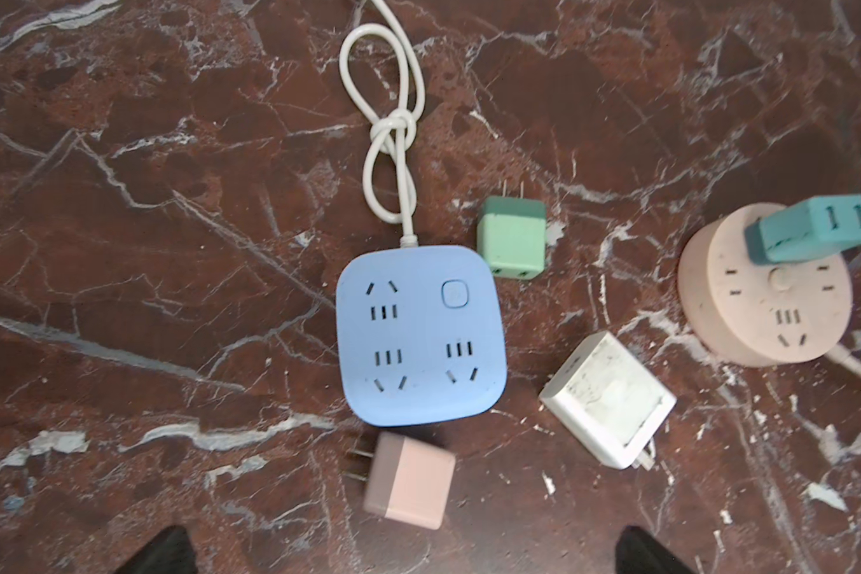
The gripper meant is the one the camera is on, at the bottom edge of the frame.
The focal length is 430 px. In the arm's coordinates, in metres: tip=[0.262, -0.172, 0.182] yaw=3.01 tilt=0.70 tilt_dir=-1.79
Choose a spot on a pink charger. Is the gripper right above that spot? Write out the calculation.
Pink charger: pixel (411, 481)
Going straight down, the gripper lands at: (383, 473)
Error right in the image: about 0.016 m
Error up in the image: about -0.004 m
Image right, in the arm's axes = (cos(yaw), sin(yaw)) = (cos(3.01), sin(3.01)) = (-0.991, 0.131)
Image up, in the arm's axes = (-sin(yaw), cos(yaw)) = (-0.131, -0.991)
Move = error right * image right + error up * image up = 0.016 * (-0.991, 0.131) + (-0.004) * (-0.131, -0.991) = (-0.015, 0.006) m
Goal = tip + move = (0.262, -0.172) + (-0.015, 0.006) = (0.247, -0.166) m
Length of the move = sqrt((-0.015)^2 + 0.006^2) = 0.016 m
Lined up (within 0.02 m)? 0.016 < 0.02, so yes
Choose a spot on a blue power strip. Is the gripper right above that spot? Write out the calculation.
Blue power strip: pixel (422, 333)
Going straight down, the gripper lands at: (383, 473)
Error right in the image: about 0.023 m
Error up in the image: about 0.074 m
Image right, in the arm's axes = (cos(yaw), sin(yaw)) = (cos(3.01), sin(3.01)) = (-0.991, 0.131)
Image up, in the arm's axes = (-sin(yaw), cos(yaw)) = (-0.131, -0.991)
Move = error right * image right + error up * image up = 0.023 * (-0.991, 0.131) + 0.074 * (-0.131, -0.991) = (-0.032, -0.070) m
Goal = tip + move = (0.262, -0.172) + (-0.032, -0.070) = (0.230, -0.242) m
Length of the move = sqrt((-0.032)^2 + (-0.070)^2) = 0.077 m
Lined up (within 0.02 m)? 0.077 >= 0.02, so no
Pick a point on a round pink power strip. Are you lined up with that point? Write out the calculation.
Round pink power strip: pixel (765, 314)
Going straight down, the gripper lands at: (383, 473)
Error right in the image: about 0.245 m
Error up in the image: about 0.088 m
Image right, in the arm's axes = (cos(yaw), sin(yaw)) = (cos(3.01), sin(3.01)) = (-0.991, 0.131)
Image up, in the arm's axes = (-sin(yaw), cos(yaw)) = (-0.131, -0.991)
Move = error right * image right + error up * image up = 0.245 * (-0.991, 0.131) + 0.088 * (-0.131, -0.991) = (-0.254, -0.055) m
Goal = tip + move = (0.262, -0.172) + (-0.254, -0.055) = (0.008, -0.227) m
Length of the move = sqrt((-0.254)^2 + (-0.055)^2) = 0.260 m
Lined up (within 0.02 m)? 0.260 >= 0.02, so no
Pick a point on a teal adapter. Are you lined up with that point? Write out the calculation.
Teal adapter: pixel (811, 230)
Going straight down, the gripper lands at: (383, 473)
Error right in the image: about 0.238 m
Error up in the image: about 0.123 m
Image right, in the arm's axes = (cos(yaw), sin(yaw)) = (cos(3.01), sin(3.01)) = (-0.991, 0.131)
Image up, in the arm's axes = (-sin(yaw), cos(yaw)) = (-0.131, -0.991)
Move = error right * image right + error up * image up = 0.238 * (-0.991, 0.131) + 0.123 * (-0.131, -0.991) = (-0.252, -0.091) m
Goal = tip + move = (0.262, -0.172) + (-0.252, -0.091) = (0.010, -0.263) m
Length of the move = sqrt((-0.252)^2 + (-0.091)^2) = 0.268 m
Lined up (within 0.02 m)? 0.268 >= 0.02, so no
